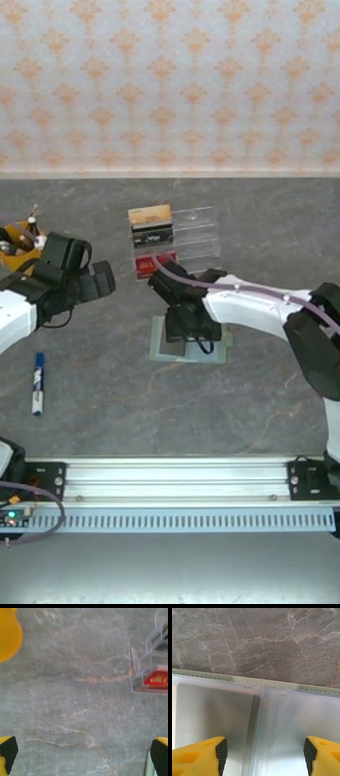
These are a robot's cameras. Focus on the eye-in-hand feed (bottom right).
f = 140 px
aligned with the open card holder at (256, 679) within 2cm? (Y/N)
N
